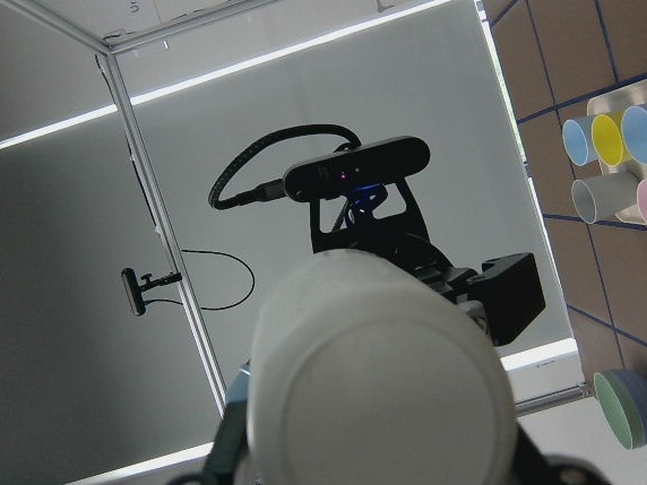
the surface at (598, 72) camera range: 0.859 metres
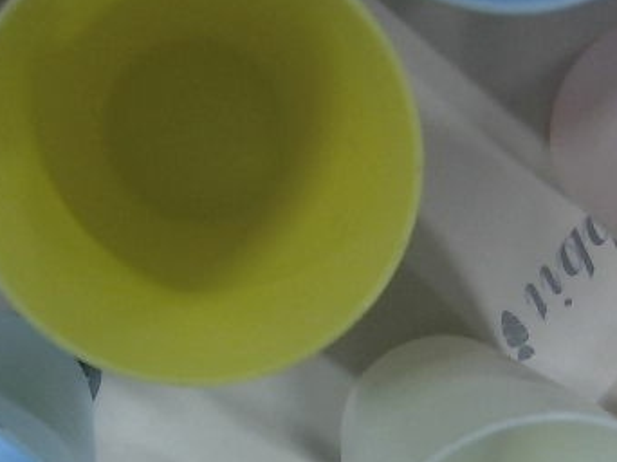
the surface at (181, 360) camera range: 0.156 metres
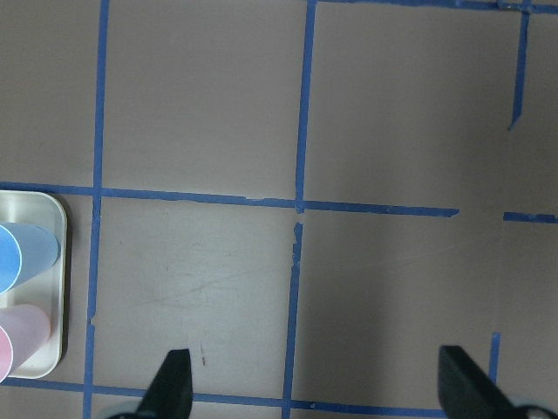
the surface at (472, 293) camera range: 0.476 metres
